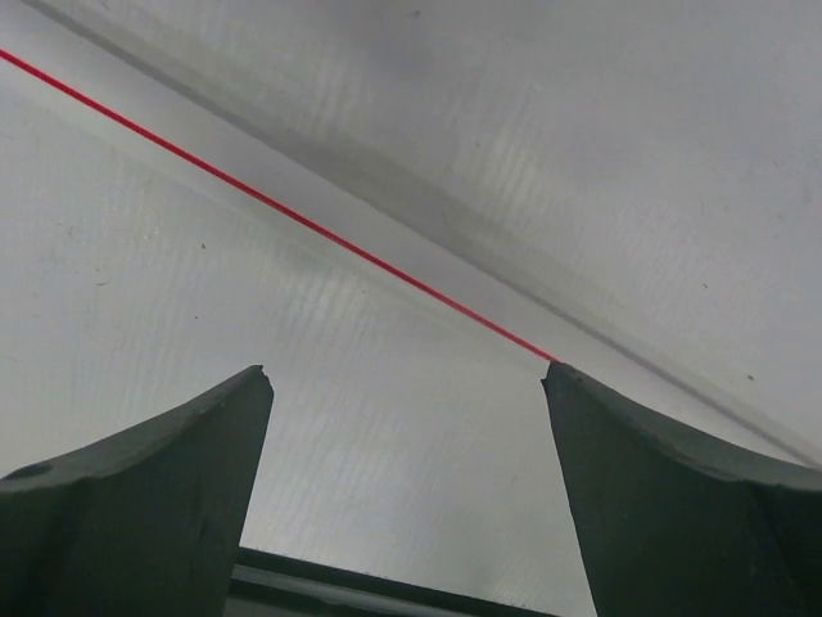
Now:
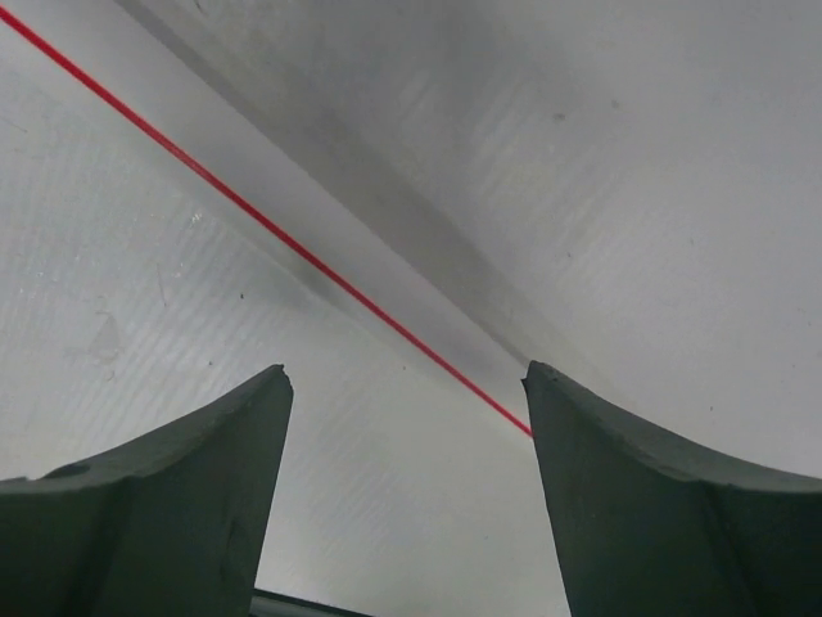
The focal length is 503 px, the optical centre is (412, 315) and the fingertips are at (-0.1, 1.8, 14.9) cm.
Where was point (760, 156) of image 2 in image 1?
out of view
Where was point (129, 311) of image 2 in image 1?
[122, 278]
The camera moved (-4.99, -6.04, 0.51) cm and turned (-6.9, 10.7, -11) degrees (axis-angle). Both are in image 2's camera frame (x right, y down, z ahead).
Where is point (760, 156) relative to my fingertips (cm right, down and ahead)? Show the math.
In image 1: out of view, so can't triangulate
Depth by eye ≈ 16.2 cm
Right of the camera ≈ 11.4 cm
Down from the camera ≈ -5.2 cm
Offset = (right, down, depth) - fingertips = (11.4, -5.2, 16.2) - (-0.1, 1.8, 14.9) = (11.5, -7.0, 1.3) cm
Between the fingers? no
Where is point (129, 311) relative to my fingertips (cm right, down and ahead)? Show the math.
In image 1: (122, 278)
Lens distortion: small
Without the rotation = (122, 278) rotated by (6.9, -10.7, 11) degrees = (-8, 132)
Disparity in y = 132 - 311 = -179 px
Pixels from centre = 132 - 315 = -183 px
Depth = (focal length × move down - pixels from centre × move ahead) / disparity = (503 × (-6.04) - (-183) × 0.51) / (-179) = (-3038.12 - (-93.33)) / (-179) = -2944.79 / (-179) = 16.5 cm
Right of the camera = (x - centre x) × depth / focal length = (129 - 412) × 16.5 / 503 = -9.3 cm
Down from the camera = (y - centre y) × depth / focal length = (311 - 315) × 16.5 / 503 = -0.1 cm
Offset = (right, down, depth) - fingertips = (-9.3, -0.1, 16.5) - (-0.1, 1.8, 14.9) = (-9.2, -1.9, 1.6) cm
Between the fingers? no
